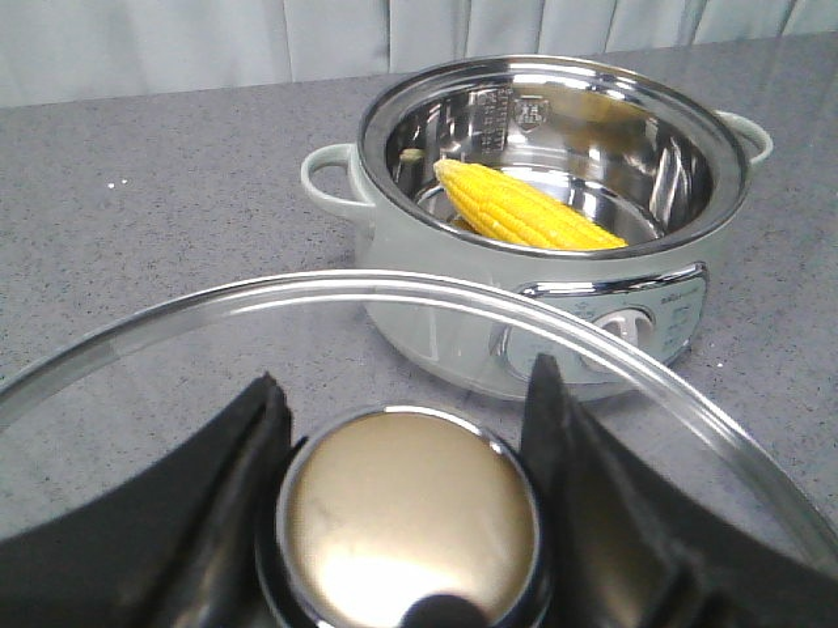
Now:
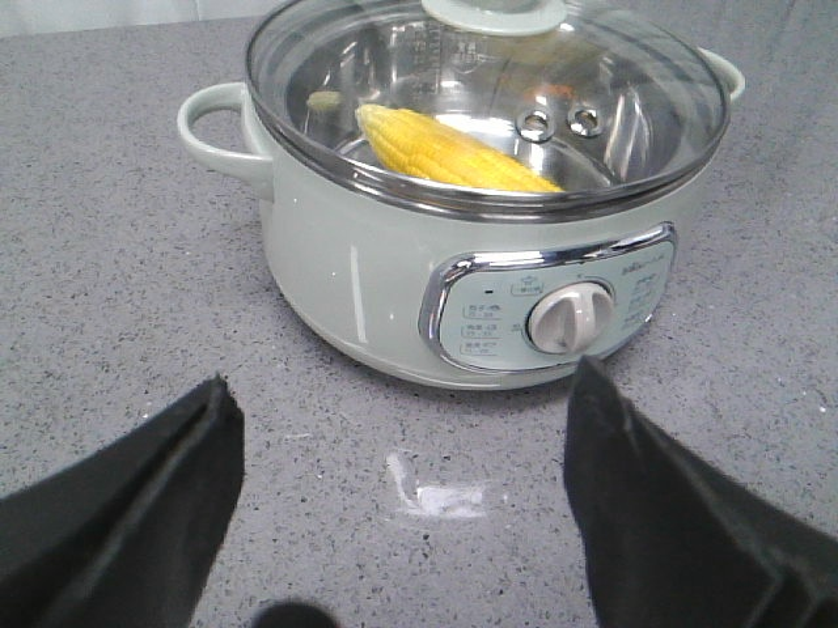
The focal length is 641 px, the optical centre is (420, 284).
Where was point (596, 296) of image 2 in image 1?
[638, 320]
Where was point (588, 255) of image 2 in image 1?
[633, 287]
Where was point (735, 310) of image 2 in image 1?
[769, 343]
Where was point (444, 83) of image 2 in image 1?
[510, 139]
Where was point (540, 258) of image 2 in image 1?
[591, 288]
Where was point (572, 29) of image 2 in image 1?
[622, 96]
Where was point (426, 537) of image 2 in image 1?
hidden
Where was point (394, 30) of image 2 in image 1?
[472, 95]
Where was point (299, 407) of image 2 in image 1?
hidden
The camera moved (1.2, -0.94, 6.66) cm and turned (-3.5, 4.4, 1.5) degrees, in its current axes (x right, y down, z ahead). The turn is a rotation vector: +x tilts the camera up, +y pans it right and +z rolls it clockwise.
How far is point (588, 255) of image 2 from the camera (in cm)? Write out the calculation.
In image 1: (633, 287)
Lens distortion: small
With the camera's turn undone = (633, 287) rotated by (3.5, -4.4, -1.5) degrees = (579, 243)
Shift in y = 243 - 255 = -12 px
Pixels from centre = 243 - 284 = -41 px
Depth = (focal length × move down - pixels from centre × move ahead) / shift = (641 × (-0.94) - (-41) × 6.66) / (-12) = (-602.54 - (-273.06)) / (-12) = -329.48 / (-12) = 27.5 cm
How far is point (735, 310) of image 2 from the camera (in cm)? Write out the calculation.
In image 1: (769, 343)
Lens distortion: small
With the camera's turn undone = (769, 343) rotated by (3.5, -4.4, -1.5) degrees = (707, 294)
Shift in x = 707 - 735 = -28 px
Pixels from centre = 707 - 420 = 287 px
Depth = (focal length × move right - pixels from centre × move ahead) / shift = (641 × 1.2 - 287 × 6.66) / (-28) = (769.2 - 1911.42) / (-28) = -1142.22 / (-28) = 40.8 cm
